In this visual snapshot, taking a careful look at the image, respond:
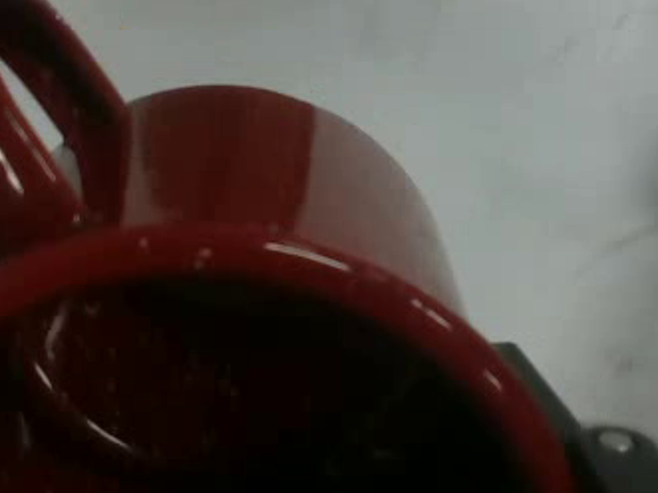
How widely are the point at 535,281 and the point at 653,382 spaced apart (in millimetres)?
44

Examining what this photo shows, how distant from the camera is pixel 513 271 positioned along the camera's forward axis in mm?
370

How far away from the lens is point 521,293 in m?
0.37

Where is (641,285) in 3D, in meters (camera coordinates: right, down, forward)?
(0.093, 0.011, 0.365)

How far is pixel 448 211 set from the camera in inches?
14.72

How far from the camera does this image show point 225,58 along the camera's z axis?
1.266ft

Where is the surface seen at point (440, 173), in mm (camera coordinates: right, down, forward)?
(35, -23, 375)

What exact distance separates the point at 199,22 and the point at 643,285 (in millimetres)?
161

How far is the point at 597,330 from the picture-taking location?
0.36 metres

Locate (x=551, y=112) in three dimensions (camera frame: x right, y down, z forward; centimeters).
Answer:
(6.8, -4.1, 37.2)

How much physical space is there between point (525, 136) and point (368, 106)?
50 mm

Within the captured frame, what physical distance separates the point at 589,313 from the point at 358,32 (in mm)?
113

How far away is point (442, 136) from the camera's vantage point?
0.38 meters

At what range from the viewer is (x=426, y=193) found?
0.38m

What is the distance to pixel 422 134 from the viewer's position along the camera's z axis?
0.38 meters

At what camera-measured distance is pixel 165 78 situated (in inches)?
15.26

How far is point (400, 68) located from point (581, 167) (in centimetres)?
6.4
